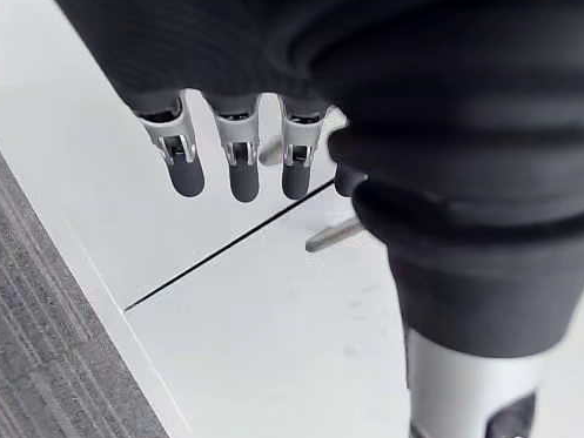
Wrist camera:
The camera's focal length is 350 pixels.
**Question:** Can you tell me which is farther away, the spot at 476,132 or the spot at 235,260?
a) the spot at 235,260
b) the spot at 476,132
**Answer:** a

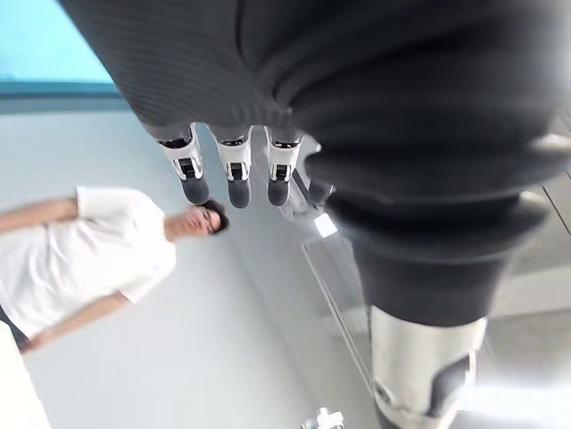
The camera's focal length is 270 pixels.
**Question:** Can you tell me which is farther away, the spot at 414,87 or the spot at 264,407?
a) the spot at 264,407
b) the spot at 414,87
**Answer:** a

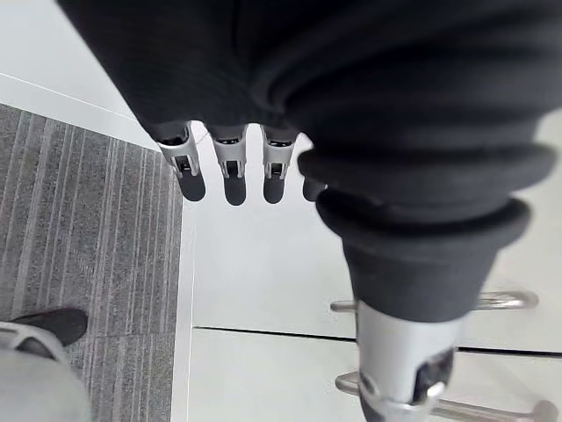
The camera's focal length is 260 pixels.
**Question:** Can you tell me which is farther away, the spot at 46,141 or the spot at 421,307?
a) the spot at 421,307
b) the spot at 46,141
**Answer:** b

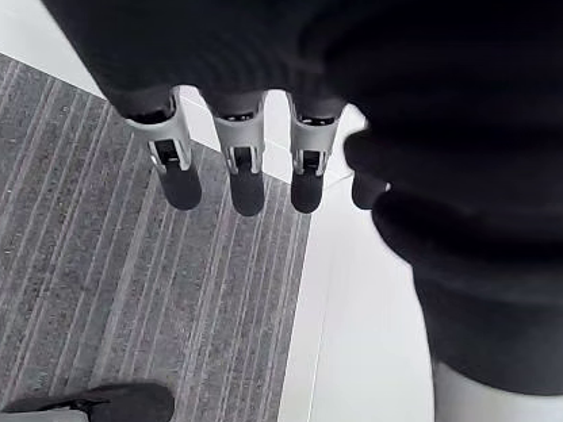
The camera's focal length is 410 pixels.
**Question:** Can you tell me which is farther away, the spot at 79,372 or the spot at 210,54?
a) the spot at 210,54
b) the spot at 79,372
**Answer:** b

